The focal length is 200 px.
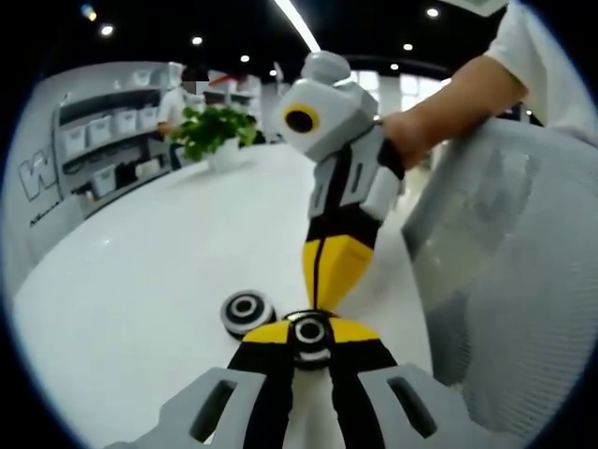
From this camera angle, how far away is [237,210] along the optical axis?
13.97 inches

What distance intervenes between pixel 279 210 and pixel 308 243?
202 mm

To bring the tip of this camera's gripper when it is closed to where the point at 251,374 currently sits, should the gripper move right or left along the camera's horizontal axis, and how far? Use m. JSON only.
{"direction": "left", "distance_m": 0.024}

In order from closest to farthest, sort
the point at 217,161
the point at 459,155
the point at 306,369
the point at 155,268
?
the point at 306,369 < the point at 459,155 < the point at 155,268 < the point at 217,161

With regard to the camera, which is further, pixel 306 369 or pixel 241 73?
pixel 241 73

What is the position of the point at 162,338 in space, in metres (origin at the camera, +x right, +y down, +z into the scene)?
(-0.129, 0.096, 0.124)

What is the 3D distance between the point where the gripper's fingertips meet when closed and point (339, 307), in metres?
0.05

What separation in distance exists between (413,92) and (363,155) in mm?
5455

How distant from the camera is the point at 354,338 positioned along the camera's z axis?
8.4 centimetres

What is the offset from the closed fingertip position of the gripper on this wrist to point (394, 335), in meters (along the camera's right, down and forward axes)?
(0.065, 0.022, 0.011)

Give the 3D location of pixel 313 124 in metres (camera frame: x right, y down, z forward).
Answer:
(0.006, -0.081, 0.137)

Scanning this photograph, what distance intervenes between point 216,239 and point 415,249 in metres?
0.28

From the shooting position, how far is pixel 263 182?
20.11 inches

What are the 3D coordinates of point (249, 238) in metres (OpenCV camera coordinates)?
(-0.077, 0.011, 0.265)

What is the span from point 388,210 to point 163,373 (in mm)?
207

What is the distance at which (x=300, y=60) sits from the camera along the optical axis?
3.65 metres

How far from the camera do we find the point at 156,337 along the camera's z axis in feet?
0.40

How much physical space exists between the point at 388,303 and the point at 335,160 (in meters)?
0.13

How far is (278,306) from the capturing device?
0.535 feet

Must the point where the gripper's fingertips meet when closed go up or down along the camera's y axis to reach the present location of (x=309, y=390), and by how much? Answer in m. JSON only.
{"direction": "down", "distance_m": 0.043}

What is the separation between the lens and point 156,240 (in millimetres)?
277

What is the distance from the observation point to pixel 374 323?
0.14 meters

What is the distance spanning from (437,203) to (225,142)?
2.429ft

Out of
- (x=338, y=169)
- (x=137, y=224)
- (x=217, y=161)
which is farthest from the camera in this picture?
(x=217, y=161)

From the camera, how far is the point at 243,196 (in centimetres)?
42.2

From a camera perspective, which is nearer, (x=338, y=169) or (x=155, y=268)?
(x=338, y=169)

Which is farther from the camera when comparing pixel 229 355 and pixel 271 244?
pixel 271 244
